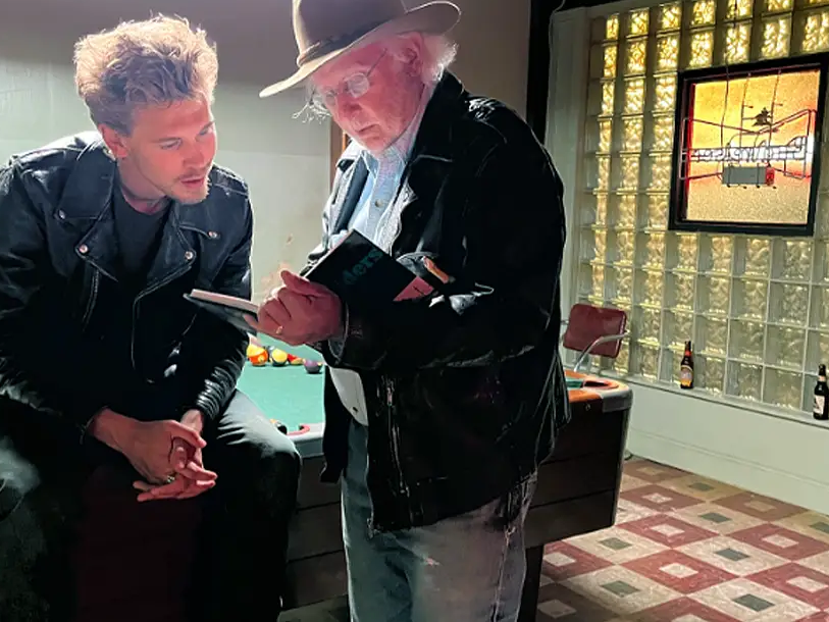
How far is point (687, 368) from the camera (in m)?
4.320
